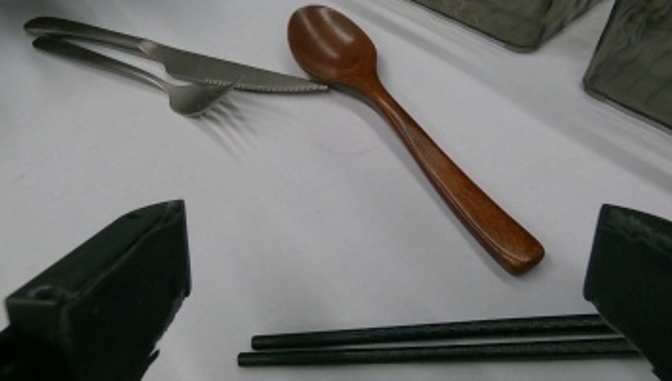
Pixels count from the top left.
| line length point (400, 29) to point (511, 202) (m) | 0.132 |
| nearer of point (511, 202) and point (381, 147) | point (511, 202) |
| point (423, 320) distance from viewpoint (m) | 0.138 |
| sensor-to-point (570, 368) distance (m) | 0.123 |
| straight-line distance point (423, 320) to point (570, 368) (m) | 0.045 |
